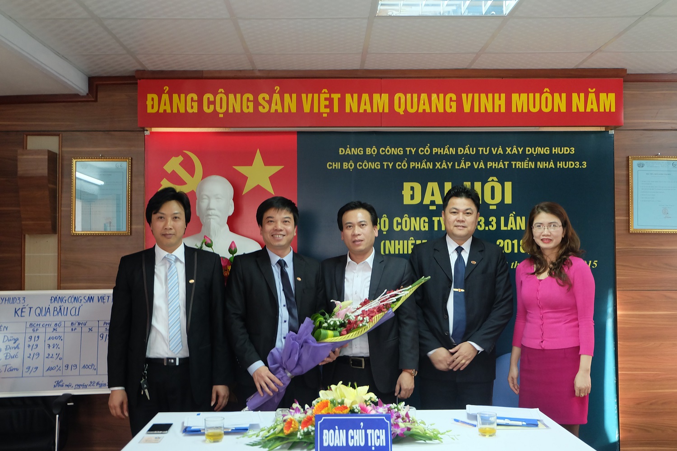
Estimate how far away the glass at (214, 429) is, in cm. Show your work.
Edges: (214, 416), (214, 442)
True span across the line of sight: about 8.7 cm
Span in the image = 442 - 416 = 26 px
Focal length: about 710 px
Distance = focal length * true span / span in the image = 710 * 8.7 / 26 = 237.6 cm
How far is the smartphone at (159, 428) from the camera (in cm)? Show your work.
Edges: (146, 433), (172, 423)
True span across the line of sight: about 10.1 cm
Span in the image = sqrt((172 - 146)^2 + (433 - 423)^2) = 28 px
Distance = focal length * true span / span in the image = 710 * 10.1 / 28 = 256.1 cm
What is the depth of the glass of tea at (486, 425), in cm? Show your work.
Edges: (486, 411), (486, 436)
True span across the line of sight: about 8.7 cm
Span in the image = 436 - 411 = 25 px
Distance = focal length * true span / span in the image = 710 * 8.7 / 25 = 247.1 cm
